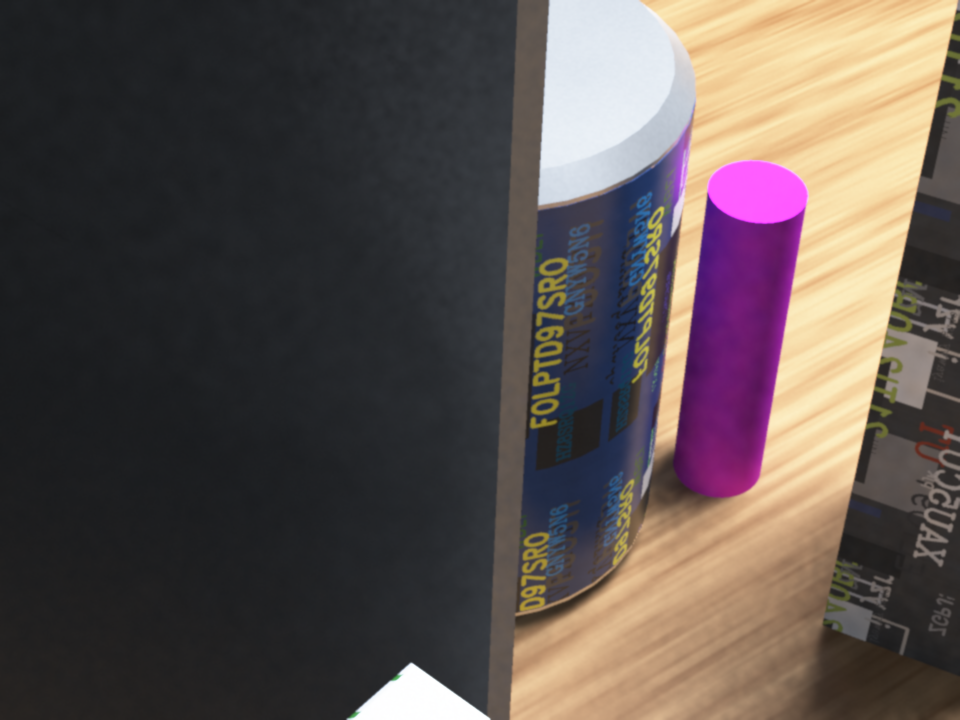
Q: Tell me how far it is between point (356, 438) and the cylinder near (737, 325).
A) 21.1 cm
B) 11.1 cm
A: A)
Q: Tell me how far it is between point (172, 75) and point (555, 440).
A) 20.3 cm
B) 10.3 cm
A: A)
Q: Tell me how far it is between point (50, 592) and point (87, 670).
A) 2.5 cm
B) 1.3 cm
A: B)
